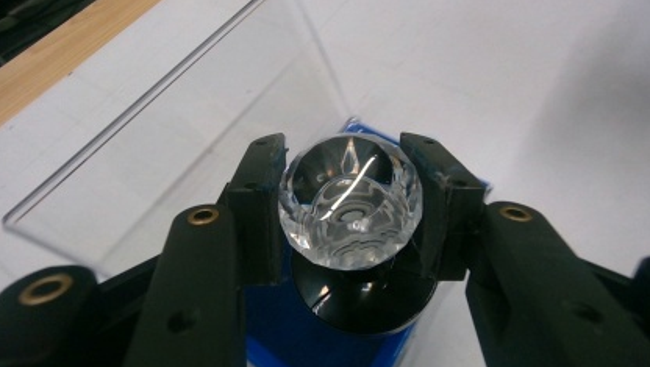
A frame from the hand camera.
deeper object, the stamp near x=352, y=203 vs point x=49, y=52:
point x=49, y=52
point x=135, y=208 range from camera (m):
0.20
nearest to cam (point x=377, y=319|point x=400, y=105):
point x=377, y=319
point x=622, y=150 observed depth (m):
0.19
